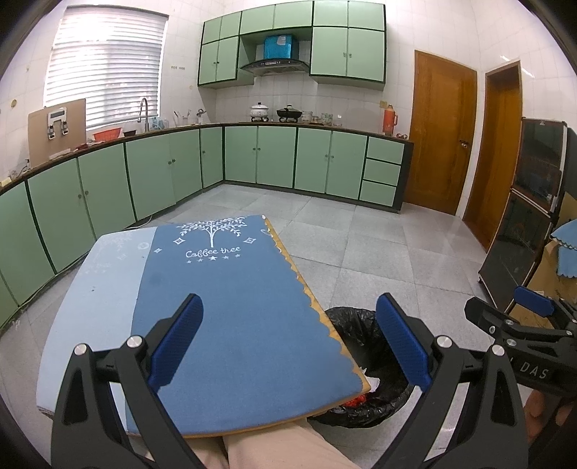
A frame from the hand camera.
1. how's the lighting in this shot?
bright and even
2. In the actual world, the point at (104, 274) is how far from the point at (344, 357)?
53.4cm
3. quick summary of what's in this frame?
A kitchen with green cabinets along the walls, a cloth-covered table in front, a black-lined bin on the tiled floor, and black and blue grippers in the foreground.
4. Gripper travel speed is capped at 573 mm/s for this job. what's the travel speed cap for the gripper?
573 mm/s
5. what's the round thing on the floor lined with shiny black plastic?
a trash bin
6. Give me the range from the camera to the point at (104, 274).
38.0cm
